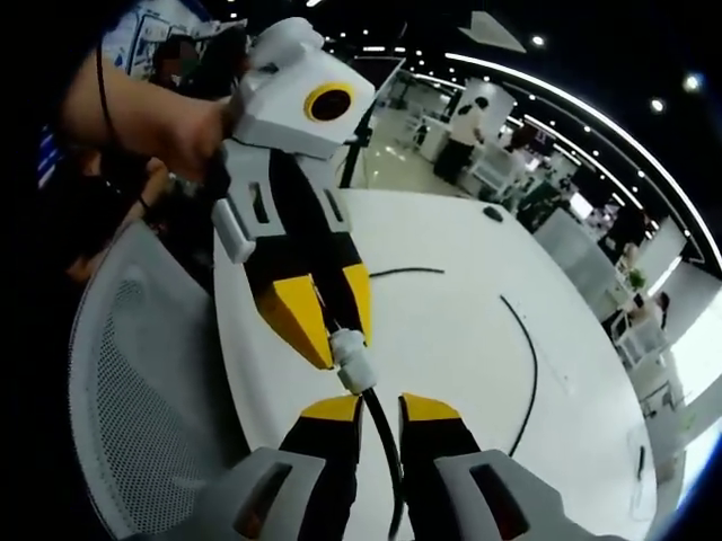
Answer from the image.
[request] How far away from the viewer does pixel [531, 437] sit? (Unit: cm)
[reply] ~28.4 cm
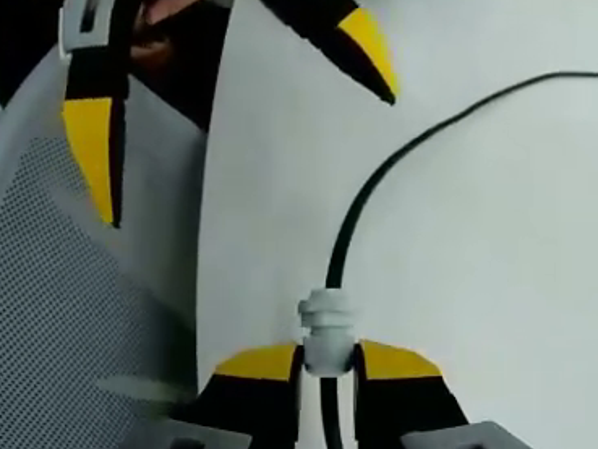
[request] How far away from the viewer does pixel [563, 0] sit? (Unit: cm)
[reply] ~35.3 cm
